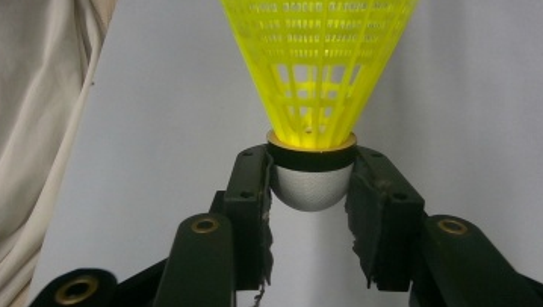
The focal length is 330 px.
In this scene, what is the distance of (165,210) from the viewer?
0.658 feet

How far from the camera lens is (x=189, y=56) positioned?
0.773 feet

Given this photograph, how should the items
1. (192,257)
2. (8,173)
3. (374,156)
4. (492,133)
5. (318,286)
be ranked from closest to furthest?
(192,257) < (374,156) < (318,286) < (492,133) < (8,173)

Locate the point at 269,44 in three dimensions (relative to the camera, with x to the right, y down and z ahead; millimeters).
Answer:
(0, -23, 71)

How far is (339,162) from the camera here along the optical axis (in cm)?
8.7

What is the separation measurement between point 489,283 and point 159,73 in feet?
0.743

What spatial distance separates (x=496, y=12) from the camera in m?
0.235

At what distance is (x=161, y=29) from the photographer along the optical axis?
0.245 m

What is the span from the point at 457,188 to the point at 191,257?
0.609 feet

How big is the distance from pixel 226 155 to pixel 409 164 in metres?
0.115

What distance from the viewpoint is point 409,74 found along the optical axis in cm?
22.2

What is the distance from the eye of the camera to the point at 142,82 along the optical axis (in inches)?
9.07

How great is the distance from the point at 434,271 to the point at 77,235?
20.3 cm

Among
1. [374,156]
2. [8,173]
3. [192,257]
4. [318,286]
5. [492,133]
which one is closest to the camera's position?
[192,257]

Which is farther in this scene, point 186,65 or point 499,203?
point 186,65

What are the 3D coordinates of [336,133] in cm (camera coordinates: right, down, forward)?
(1.7, -0.5, 8.4)

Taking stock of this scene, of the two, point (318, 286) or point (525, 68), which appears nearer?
point (318, 286)

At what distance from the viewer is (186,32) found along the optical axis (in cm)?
24.3

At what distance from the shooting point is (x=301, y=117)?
8.3 centimetres

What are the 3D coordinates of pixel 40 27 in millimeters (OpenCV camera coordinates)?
(-187, -101, 266)

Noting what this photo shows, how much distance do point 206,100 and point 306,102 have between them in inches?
6.14

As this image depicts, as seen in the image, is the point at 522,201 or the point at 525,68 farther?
the point at 525,68

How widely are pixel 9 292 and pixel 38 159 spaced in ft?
0.328
